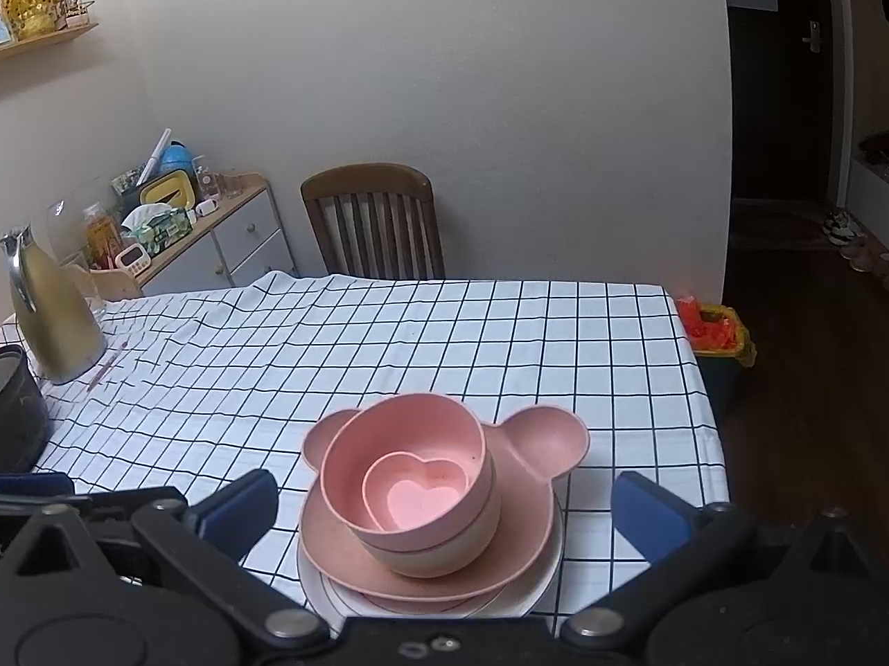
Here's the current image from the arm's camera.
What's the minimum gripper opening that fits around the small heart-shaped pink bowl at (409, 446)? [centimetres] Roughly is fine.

Probably around 11 centimetres.

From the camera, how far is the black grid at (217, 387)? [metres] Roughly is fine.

The camera is 0.64 metres from the black grid at (217, 387).

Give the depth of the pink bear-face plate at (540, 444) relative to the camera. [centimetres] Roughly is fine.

Maybe 41 centimetres.

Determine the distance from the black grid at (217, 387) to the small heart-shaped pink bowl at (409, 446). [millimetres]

Somewhere around 380 millimetres.

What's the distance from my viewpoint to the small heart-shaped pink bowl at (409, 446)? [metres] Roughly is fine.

I'd estimate 0.38 metres.

